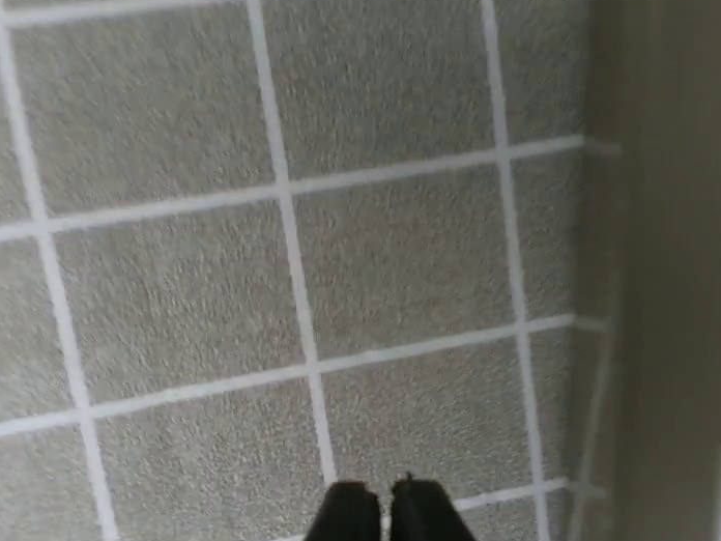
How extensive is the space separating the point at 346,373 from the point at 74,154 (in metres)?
0.071

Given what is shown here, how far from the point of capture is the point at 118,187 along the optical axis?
18.6 centimetres

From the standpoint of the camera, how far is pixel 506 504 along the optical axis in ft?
0.703

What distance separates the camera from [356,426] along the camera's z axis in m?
0.204

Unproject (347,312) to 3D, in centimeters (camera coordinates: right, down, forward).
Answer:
(-0.3, 0.9, 20.0)

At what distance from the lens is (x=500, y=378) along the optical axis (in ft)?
0.687

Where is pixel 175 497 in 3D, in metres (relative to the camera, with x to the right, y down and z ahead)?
(-0.039, 0.048, 0.197)

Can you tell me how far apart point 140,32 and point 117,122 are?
0.018m

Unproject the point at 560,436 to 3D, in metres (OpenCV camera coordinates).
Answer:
(0.046, 0.039, 0.215)

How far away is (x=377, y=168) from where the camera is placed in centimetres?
19.7

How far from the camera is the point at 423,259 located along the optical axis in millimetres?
202

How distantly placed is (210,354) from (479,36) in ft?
0.285

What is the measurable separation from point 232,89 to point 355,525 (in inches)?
4.42

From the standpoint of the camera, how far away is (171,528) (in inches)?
7.79

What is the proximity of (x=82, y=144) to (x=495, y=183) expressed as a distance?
3.36 inches

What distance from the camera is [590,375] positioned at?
21.3 cm

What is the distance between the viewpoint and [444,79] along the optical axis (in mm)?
197

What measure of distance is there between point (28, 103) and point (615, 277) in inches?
5.04
